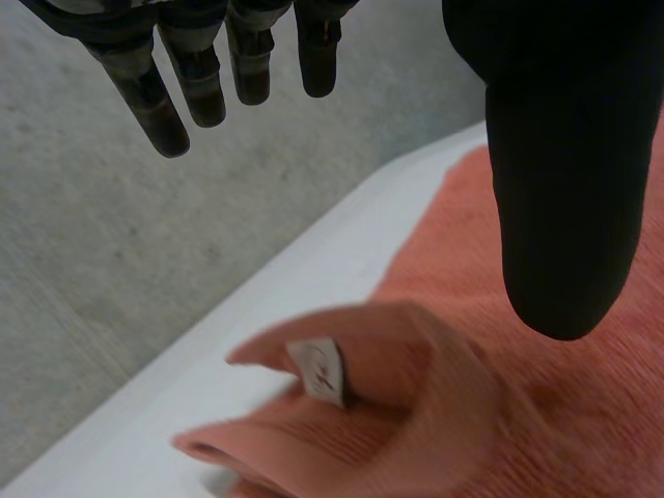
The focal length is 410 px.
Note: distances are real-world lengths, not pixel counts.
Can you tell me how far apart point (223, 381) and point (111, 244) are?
0.33 metres

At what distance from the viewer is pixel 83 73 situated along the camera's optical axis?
581 millimetres

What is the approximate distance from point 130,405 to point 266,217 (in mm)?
370

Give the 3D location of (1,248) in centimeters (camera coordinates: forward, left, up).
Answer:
(50.5, 41.5, 0.5)

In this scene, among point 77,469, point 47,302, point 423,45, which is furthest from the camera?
point 423,45

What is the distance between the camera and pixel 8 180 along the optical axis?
51.7 centimetres

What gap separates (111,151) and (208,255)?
206mm

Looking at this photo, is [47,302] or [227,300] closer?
[47,302]

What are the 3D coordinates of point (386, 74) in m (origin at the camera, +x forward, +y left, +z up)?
(0.952, -0.125, 0.419)

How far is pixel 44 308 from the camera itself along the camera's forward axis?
52.3cm

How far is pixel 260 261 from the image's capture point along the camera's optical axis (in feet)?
2.32

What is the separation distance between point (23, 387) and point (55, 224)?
0.21 metres

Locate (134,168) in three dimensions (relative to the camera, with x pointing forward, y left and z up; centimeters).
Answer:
(60.7, 29.8, 12.6)

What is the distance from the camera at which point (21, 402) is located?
0.50 meters

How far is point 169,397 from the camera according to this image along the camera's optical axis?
0.41 meters

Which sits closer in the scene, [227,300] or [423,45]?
[227,300]

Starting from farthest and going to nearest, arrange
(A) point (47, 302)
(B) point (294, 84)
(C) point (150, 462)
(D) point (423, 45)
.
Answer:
(D) point (423, 45) > (B) point (294, 84) > (A) point (47, 302) > (C) point (150, 462)

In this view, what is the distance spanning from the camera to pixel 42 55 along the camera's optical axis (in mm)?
554

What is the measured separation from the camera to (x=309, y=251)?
0.60m

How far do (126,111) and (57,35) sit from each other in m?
0.13

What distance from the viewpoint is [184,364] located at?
47.6 centimetres

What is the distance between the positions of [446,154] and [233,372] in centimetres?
46.8

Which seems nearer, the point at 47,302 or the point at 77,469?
the point at 77,469
